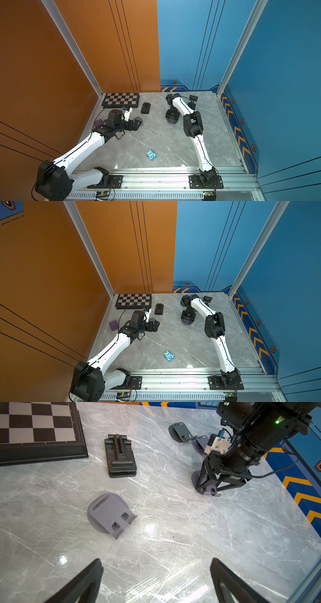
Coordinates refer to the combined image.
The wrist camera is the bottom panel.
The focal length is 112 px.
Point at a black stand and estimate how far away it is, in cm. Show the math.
Location: (120, 455)
Edges: (117, 434), (123, 477)
Size in pixels = √((123 − 117)² + (477 − 434)²) = 43 px
Actual size ≈ 11.3 cm
Depth = focal length × actual size ÷ size in pixels = 112 × 11.3 ÷ 43 = 29.4 cm
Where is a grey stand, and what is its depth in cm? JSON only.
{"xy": [199, 443], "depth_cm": 40.1}
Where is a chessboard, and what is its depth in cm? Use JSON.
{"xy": [34, 423], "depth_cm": 23.6}
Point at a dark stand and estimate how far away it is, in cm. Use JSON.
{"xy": [180, 432], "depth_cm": 39.4}
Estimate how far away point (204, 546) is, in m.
0.28
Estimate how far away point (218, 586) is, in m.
0.09
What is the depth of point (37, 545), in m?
0.20
